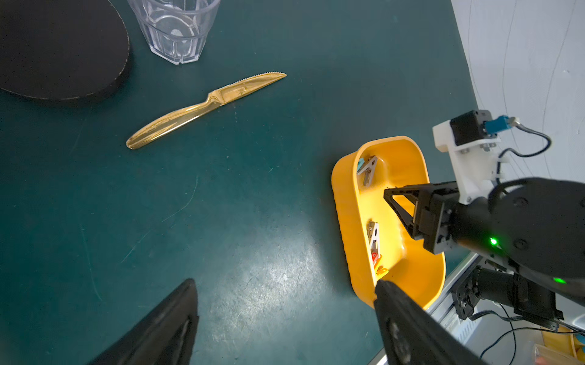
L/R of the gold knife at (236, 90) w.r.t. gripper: left
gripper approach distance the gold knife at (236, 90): 0.23m
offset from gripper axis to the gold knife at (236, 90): 0.07m left, 0.06m up
